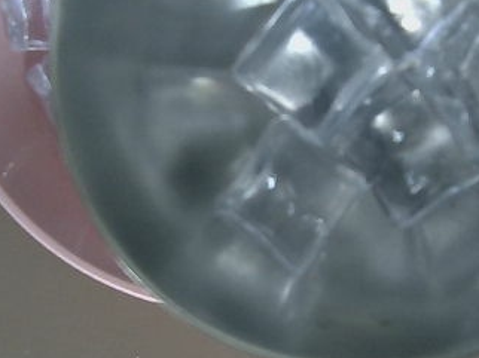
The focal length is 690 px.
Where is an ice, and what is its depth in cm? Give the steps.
Position in the image: (292, 193)
Edge pixels: (247, 160), (331, 228)
Apparent span = √((331 − 247)² + (228 − 160)²) = 108 px
Real span ≈ 2.0 cm
Depth = focal length × real span / apparent span = 690 × 2.0 / 108 = 12.8 cm
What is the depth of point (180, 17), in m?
0.136
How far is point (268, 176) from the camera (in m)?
0.130
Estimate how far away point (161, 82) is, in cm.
13.2
